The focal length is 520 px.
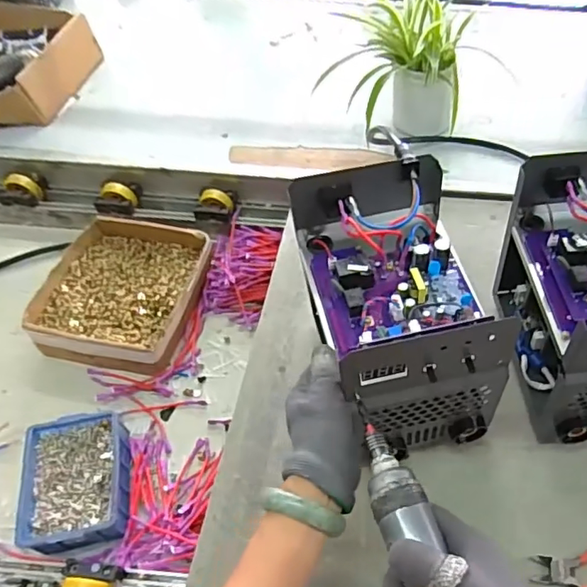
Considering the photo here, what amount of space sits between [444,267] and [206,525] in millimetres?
346

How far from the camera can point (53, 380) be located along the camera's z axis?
0.756 meters

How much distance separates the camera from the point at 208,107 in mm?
1013

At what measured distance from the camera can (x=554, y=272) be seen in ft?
1.572

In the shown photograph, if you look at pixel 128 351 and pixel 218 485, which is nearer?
pixel 218 485

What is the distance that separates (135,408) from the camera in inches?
27.74

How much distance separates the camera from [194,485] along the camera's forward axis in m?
0.613

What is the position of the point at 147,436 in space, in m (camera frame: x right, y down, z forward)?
(-0.173, 0.184, 0.676)

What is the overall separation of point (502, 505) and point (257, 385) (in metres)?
0.305

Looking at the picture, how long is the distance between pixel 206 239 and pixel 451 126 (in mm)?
399

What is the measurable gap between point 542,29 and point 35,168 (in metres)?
0.881

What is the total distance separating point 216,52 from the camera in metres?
1.099

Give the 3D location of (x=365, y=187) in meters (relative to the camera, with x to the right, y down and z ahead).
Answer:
(0.074, -0.094, 0.528)

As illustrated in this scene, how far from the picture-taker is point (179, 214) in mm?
885

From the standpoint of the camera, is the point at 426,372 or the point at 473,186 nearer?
the point at 426,372

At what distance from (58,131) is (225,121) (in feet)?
0.811

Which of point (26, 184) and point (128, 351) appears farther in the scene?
point (26, 184)

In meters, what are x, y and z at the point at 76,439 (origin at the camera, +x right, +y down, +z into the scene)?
(-0.245, 0.178, 0.654)

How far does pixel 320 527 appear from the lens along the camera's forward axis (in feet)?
1.188

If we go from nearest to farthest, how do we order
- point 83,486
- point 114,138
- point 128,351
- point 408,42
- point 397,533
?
point 397,533, point 83,486, point 128,351, point 408,42, point 114,138

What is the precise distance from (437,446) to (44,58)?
2.709ft

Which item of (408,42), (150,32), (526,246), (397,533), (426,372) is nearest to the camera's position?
(397,533)

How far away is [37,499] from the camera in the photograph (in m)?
0.601
